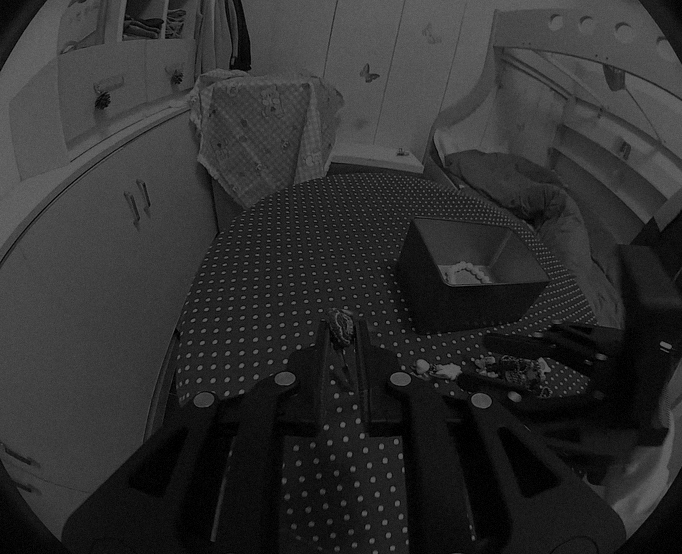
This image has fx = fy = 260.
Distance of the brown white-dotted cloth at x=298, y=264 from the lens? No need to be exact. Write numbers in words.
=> two hundred seventy-eight millimetres
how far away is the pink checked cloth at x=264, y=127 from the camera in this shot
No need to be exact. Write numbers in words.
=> eight hundred seventy-three millimetres
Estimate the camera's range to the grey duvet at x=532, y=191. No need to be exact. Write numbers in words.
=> one thousand seven millimetres
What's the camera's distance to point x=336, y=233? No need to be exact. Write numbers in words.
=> three hundred twenty-six millimetres
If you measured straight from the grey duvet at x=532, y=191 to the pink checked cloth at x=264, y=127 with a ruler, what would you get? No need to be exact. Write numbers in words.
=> one thousand two hundred thirty-nine millimetres
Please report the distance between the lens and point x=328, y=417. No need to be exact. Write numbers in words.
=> one hundred sixty-seven millimetres
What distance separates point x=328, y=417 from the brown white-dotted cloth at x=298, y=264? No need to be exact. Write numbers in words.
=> one hundred sixty millimetres
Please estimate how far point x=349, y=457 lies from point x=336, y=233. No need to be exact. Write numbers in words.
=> two hundred forty-nine millimetres
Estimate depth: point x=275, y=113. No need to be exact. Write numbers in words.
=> eight hundred forty-one millimetres
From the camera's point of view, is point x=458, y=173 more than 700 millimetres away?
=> yes
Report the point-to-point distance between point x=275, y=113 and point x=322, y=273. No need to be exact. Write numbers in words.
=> eight hundred thirty-five millimetres
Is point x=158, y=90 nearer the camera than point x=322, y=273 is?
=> no
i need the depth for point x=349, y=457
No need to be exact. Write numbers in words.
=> one hundred forty-five millimetres
